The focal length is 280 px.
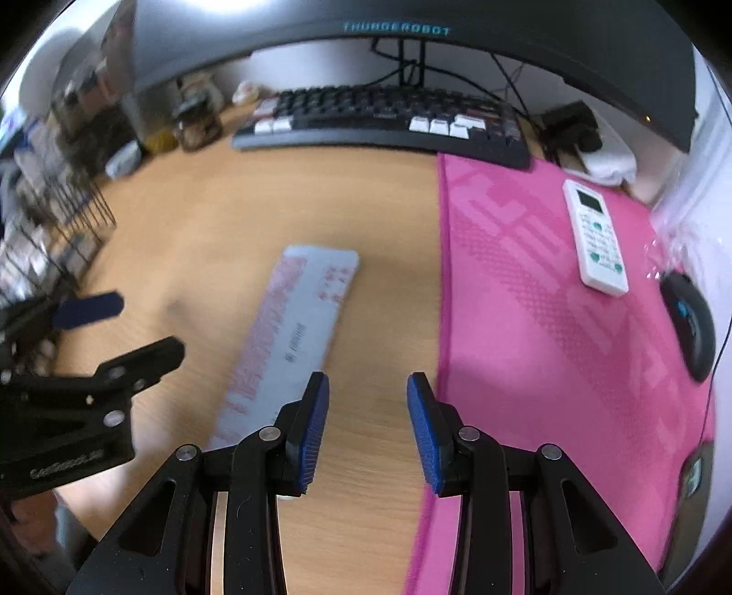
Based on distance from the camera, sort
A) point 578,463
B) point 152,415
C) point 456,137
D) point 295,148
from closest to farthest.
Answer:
point 578,463, point 152,415, point 456,137, point 295,148

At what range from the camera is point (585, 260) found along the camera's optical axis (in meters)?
0.152

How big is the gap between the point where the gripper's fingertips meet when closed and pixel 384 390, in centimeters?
1.8

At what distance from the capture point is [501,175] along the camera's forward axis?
215mm

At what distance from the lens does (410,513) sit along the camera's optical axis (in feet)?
0.368

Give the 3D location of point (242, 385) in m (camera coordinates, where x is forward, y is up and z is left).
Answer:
(0.146, -0.044, 0.070)

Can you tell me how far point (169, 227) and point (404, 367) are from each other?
241mm

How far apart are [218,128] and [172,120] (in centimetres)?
6.9

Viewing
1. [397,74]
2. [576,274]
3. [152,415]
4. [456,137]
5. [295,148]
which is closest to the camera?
[152,415]

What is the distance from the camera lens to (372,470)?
0.124m

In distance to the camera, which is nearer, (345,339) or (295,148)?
(345,339)

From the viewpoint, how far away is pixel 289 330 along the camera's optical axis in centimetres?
16.0

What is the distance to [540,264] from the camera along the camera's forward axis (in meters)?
0.172

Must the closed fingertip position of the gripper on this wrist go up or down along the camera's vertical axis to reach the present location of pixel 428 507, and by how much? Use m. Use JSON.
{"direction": "down", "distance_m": 0.063}

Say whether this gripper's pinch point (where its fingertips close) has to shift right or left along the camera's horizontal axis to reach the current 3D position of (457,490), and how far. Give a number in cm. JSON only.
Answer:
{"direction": "right", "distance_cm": 2.5}

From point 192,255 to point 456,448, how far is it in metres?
0.220

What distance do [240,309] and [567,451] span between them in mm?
218

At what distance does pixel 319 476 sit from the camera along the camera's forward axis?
12.3 cm

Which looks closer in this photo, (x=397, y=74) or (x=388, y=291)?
(x=388, y=291)

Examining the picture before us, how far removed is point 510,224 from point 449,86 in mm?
251

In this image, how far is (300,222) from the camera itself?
7.88 inches

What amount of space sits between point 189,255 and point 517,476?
0.246m

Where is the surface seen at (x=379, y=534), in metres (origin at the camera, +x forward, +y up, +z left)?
(0.107, -0.113, -0.007)

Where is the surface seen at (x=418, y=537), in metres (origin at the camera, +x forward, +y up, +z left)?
(0.105, -0.115, -0.027)

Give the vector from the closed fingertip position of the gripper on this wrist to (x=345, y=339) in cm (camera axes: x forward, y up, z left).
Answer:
(2.8, 1.9, 1.2)

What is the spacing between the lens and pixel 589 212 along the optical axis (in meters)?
0.171
